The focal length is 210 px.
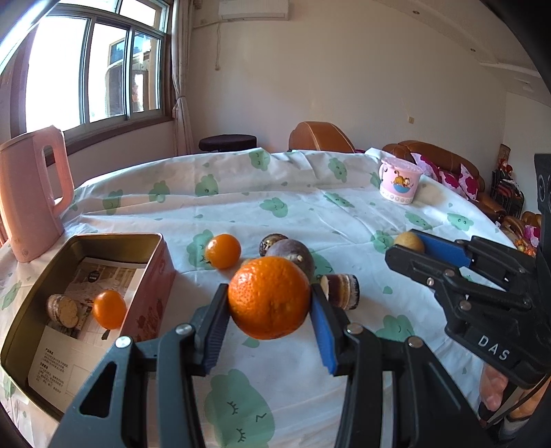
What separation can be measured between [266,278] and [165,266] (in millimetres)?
130

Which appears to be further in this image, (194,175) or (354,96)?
(354,96)

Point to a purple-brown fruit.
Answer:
(290, 256)

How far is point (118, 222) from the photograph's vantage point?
0.271 metres

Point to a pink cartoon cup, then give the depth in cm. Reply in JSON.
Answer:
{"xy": [399, 184], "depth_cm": 37.3}

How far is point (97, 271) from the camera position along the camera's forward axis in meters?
0.190

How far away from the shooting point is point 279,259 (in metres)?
0.107

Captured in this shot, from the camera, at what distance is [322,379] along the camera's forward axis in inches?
4.89

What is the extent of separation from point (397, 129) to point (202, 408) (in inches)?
117.65

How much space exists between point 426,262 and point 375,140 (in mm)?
2714

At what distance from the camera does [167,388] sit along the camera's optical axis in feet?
0.147

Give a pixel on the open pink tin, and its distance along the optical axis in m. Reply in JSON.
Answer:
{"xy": [156, 272], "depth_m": 0.163}

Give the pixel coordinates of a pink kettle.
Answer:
(32,193)

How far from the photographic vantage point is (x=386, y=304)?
0.180m

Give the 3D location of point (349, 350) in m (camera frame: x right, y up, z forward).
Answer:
(0.031, -0.044, 0.068)

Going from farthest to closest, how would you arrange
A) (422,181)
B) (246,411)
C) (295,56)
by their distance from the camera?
(295,56)
(422,181)
(246,411)

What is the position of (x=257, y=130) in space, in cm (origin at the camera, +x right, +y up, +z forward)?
(-14.1, 121.7, 221.8)

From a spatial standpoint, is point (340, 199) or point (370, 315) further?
point (340, 199)

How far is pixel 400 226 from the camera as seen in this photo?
12.24 inches

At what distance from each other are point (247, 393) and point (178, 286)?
4.88 inches

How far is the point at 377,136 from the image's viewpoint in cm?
217.0
